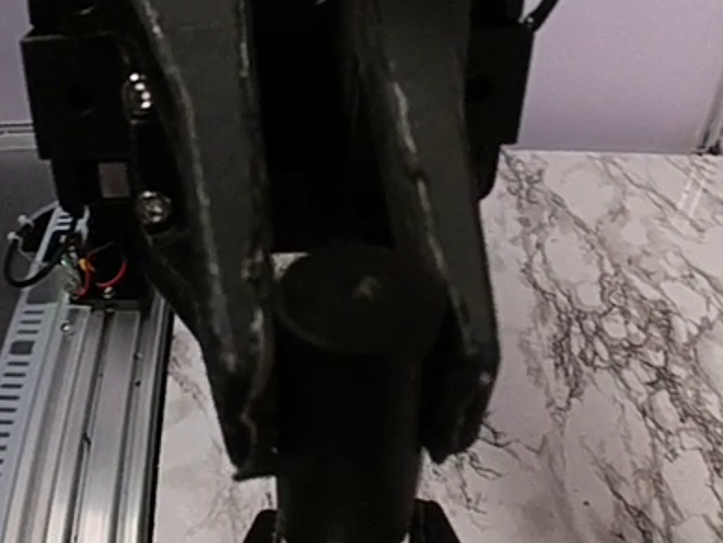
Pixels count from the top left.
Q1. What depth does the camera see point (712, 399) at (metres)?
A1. 0.465

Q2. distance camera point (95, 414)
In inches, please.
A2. 16.3

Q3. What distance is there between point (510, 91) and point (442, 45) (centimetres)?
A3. 6.1

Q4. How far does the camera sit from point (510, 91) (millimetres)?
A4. 134

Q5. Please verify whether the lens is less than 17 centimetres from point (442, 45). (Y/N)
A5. Y

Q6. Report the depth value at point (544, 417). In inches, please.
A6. 17.6

